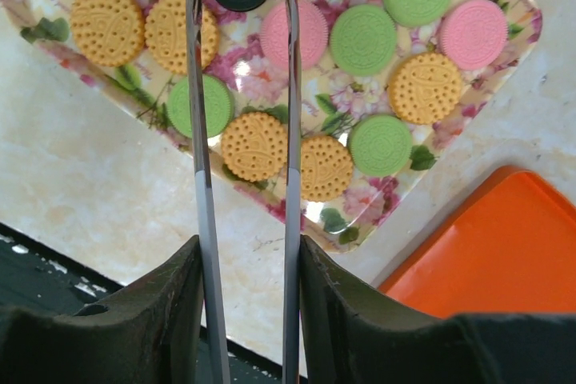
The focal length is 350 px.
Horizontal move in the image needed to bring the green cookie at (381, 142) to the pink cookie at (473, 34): right.
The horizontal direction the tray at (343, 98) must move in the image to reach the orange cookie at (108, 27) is left.
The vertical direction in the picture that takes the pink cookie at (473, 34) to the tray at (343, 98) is down.
